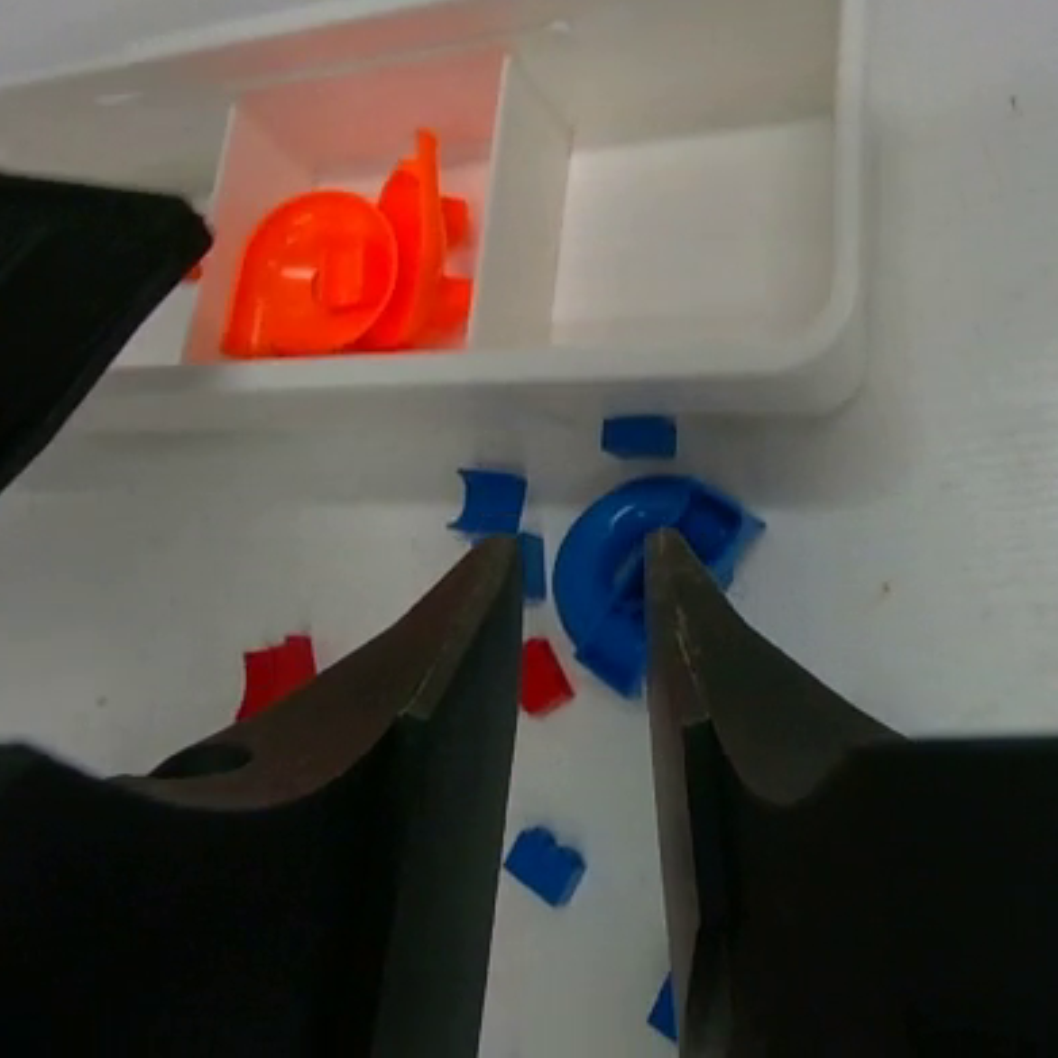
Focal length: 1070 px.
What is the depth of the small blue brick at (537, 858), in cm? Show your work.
Physical size ≈ 1.7 cm
Opposite edges: (516, 842), (574, 886)
Apparent size = sqrt((574 - 516)^2 + (886 - 842)^2) = 73 px
Depth = focal length * physical size / apparent size = 1070 * 1.7 / 73 = 24.9 cm
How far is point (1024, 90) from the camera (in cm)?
24.8
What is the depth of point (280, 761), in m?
0.073
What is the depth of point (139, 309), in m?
0.204
